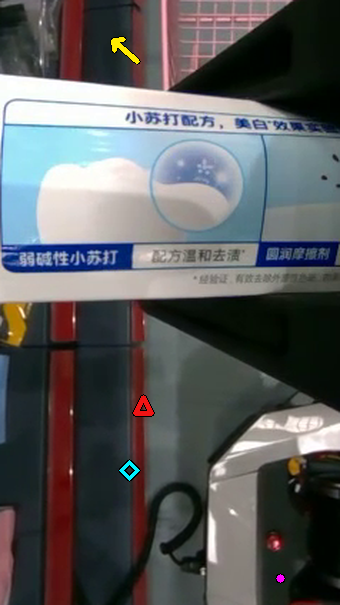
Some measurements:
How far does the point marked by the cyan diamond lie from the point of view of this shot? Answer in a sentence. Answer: The point marked by the cyan diamond sits about 108.0 centimeters away.
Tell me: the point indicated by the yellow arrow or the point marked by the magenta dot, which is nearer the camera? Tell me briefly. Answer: Should be the point marked by the magenta dot.
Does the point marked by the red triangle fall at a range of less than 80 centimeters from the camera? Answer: No
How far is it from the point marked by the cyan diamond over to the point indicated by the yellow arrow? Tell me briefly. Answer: Roughly 103.7 centimeters in a straight line.
